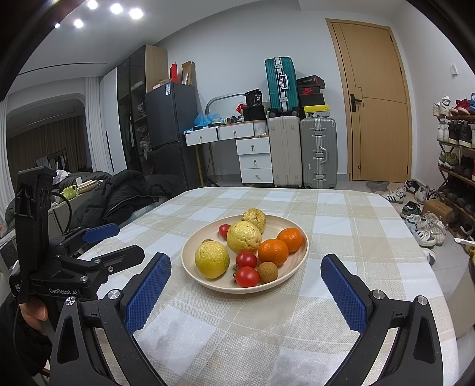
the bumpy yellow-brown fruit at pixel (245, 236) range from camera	275 mm.
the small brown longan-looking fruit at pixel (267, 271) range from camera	229 mm.
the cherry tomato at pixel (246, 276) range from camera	223 mm.
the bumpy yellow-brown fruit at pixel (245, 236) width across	54 mm.
